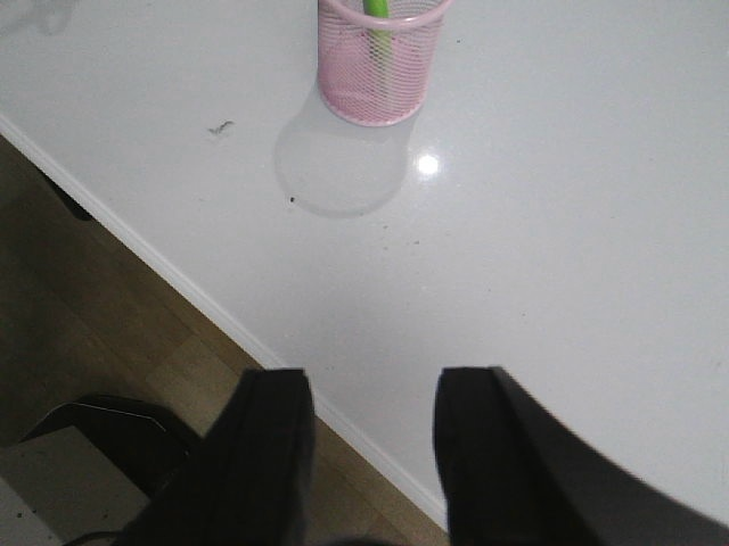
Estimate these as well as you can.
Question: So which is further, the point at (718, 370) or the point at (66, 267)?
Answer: point at (66, 267)

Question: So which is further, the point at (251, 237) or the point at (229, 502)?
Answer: point at (251, 237)

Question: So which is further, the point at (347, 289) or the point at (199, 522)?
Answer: point at (347, 289)

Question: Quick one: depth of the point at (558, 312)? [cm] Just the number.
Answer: 35.8

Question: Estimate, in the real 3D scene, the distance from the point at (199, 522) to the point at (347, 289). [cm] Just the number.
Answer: 28.1

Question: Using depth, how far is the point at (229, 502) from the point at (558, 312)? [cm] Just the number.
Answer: 31.5

